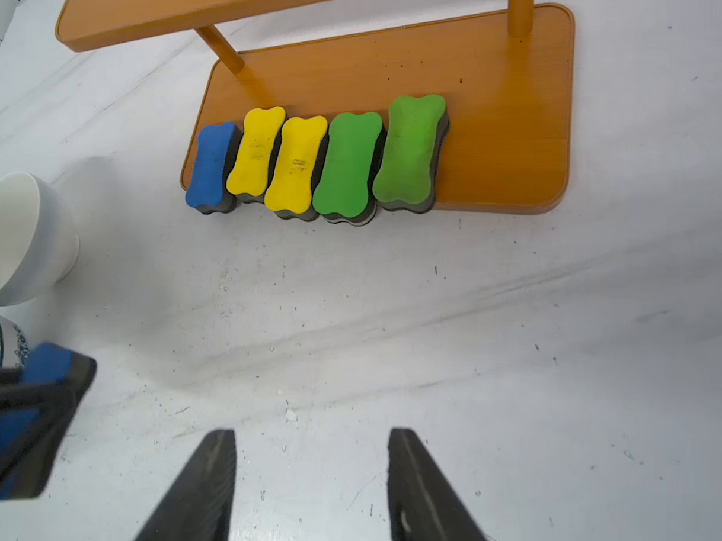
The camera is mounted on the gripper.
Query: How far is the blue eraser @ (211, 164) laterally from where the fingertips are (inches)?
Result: 3.2 inches to the left to line up with the blue eraser @ (211, 164).
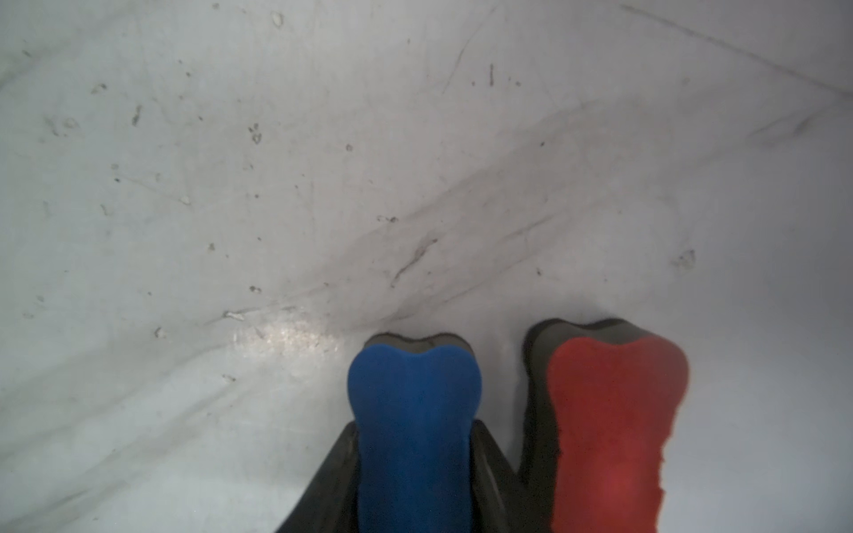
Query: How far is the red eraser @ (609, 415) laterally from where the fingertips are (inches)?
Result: 2.0 inches to the right to line up with the red eraser @ (609, 415).
